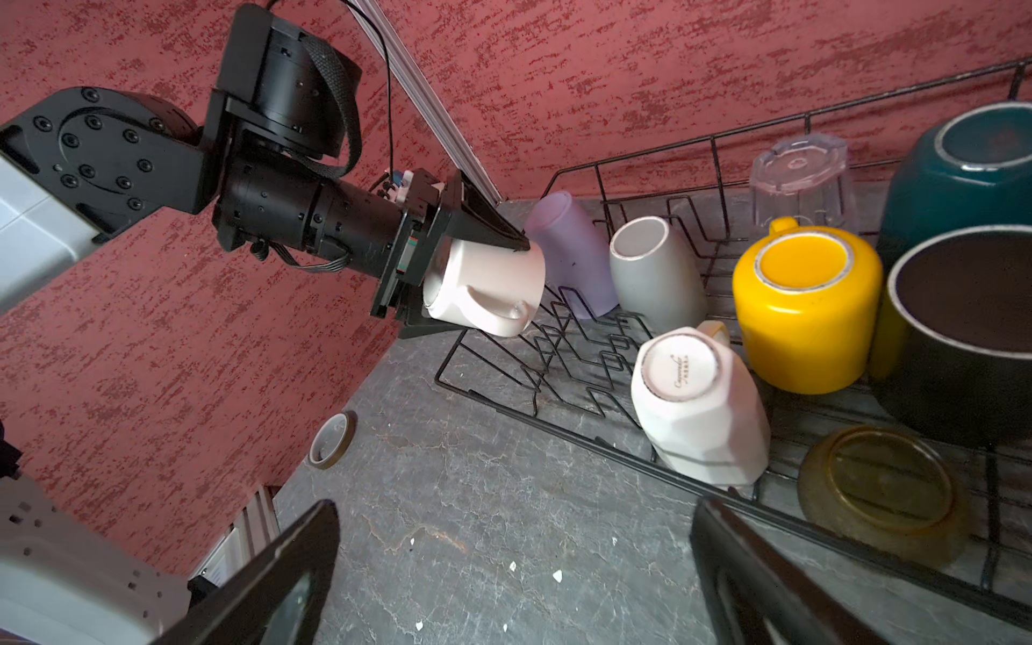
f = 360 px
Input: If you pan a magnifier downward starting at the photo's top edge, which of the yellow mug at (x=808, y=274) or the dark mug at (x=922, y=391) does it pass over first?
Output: the yellow mug
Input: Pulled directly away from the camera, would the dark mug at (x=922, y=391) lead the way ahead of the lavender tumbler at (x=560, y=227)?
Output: no
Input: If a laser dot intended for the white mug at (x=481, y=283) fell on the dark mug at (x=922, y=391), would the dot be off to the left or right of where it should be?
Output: right
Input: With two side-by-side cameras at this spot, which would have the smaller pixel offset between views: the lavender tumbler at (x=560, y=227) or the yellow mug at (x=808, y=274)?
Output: the lavender tumbler
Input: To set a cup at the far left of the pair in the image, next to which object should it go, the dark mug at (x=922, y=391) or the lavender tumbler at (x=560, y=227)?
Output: the lavender tumbler
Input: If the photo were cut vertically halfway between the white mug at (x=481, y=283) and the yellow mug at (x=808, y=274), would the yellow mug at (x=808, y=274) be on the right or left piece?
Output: right
